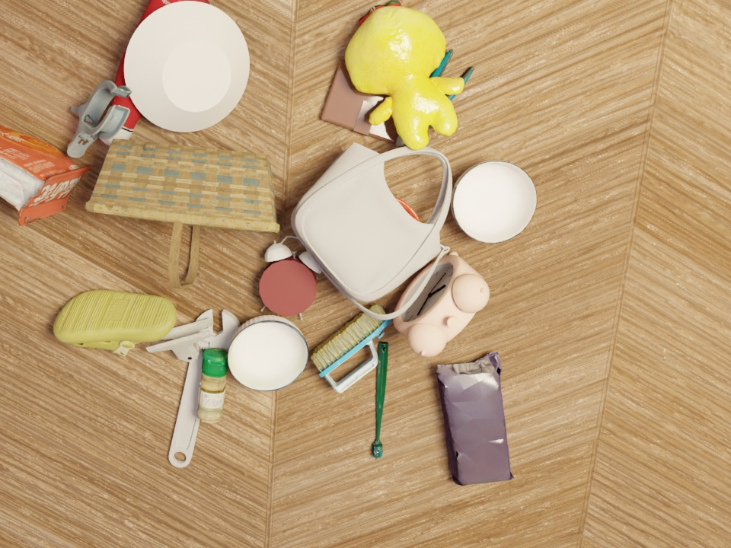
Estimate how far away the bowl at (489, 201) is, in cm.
97.2
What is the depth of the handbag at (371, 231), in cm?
94.7
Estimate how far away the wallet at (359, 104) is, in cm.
97.6
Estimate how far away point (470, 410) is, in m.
1.021
